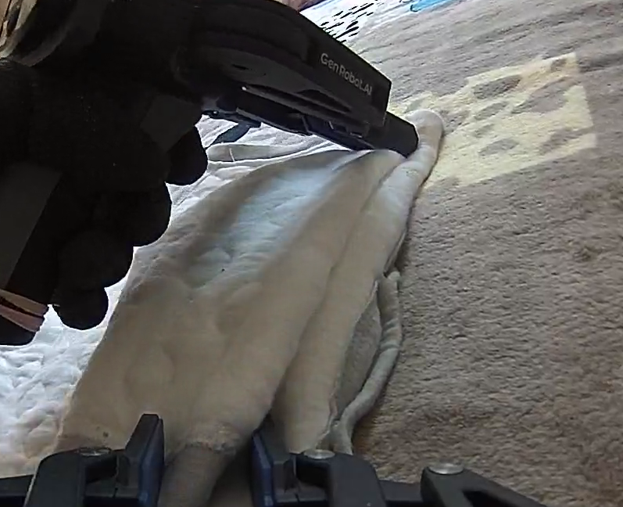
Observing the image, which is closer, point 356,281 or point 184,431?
point 184,431

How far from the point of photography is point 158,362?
141 millimetres

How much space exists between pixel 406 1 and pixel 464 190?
51.8cm

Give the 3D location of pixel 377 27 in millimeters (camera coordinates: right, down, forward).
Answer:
(81, -250, 615)

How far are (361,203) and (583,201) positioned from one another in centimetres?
7.9

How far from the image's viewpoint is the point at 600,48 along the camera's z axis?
0.279 metres

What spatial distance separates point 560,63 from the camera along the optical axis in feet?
0.941

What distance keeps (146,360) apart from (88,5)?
9.9 centimetres

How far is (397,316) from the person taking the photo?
0.187 m

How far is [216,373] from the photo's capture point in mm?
133

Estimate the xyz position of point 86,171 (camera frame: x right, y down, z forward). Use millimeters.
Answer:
(-68, -26, 168)

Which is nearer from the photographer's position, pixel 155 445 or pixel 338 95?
pixel 155 445

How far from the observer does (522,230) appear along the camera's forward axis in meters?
0.191

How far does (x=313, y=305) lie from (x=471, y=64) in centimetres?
25.4

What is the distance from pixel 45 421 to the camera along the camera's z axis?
0.225 metres

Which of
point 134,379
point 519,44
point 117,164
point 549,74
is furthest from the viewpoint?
point 519,44

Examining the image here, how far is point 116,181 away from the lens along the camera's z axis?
17.4 centimetres

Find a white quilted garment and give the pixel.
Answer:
(230,275)
